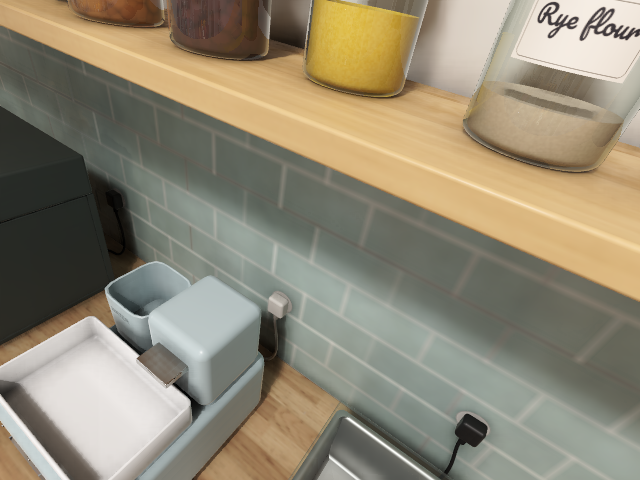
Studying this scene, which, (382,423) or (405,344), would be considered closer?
(405,344)

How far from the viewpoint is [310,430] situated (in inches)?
26.05

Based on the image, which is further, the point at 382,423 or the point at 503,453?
the point at 382,423

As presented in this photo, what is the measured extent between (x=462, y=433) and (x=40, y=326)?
0.848 meters

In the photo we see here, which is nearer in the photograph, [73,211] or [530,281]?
[530,281]

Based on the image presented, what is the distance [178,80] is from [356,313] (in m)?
0.434

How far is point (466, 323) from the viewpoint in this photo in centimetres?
47.2

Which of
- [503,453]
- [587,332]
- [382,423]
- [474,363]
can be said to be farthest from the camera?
[382,423]

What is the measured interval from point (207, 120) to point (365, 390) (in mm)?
559

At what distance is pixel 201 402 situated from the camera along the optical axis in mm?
494

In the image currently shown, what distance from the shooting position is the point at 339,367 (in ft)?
2.199

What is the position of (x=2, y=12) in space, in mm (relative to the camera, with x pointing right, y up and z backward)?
(-329, 235, -361)

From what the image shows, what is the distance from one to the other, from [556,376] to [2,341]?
0.953m

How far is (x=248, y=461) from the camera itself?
0.603 meters

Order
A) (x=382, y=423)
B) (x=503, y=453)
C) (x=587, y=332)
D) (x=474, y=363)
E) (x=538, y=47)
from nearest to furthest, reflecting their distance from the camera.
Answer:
1. (x=538, y=47)
2. (x=587, y=332)
3. (x=474, y=363)
4. (x=503, y=453)
5. (x=382, y=423)

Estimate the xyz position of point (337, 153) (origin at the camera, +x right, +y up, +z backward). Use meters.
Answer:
(0.011, 0.053, -0.212)

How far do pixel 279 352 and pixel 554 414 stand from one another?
1.653 feet

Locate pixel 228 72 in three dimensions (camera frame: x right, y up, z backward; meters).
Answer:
(-0.072, 0.133, -0.276)

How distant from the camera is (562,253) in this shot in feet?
0.549

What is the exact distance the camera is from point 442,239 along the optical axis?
1.438 ft

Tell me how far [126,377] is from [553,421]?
0.602m

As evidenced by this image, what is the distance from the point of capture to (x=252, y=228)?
0.635 meters

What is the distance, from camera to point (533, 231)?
0.558 feet
